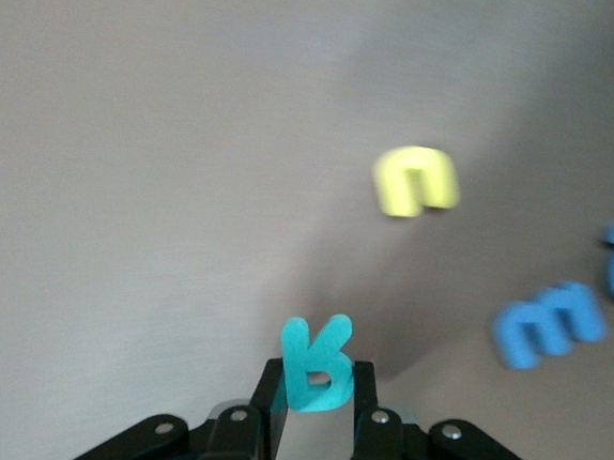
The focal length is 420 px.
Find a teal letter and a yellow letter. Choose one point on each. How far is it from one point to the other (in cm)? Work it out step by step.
Teal letter: at (317, 366), depth ≈ 14.5 cm
Yellow letter: at (416, 180), depth ≈ 16.2 cm
Difference across the image ≈ 7.7 cm
Depth difference = 16.2 - 14.5 = 1.7 cm
Distance = √(difference across the image² + depth difference²) = √(7.7² + 1.7²) = 7.9 cm
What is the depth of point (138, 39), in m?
0.16
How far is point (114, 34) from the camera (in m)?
0.16
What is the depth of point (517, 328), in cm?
16.0
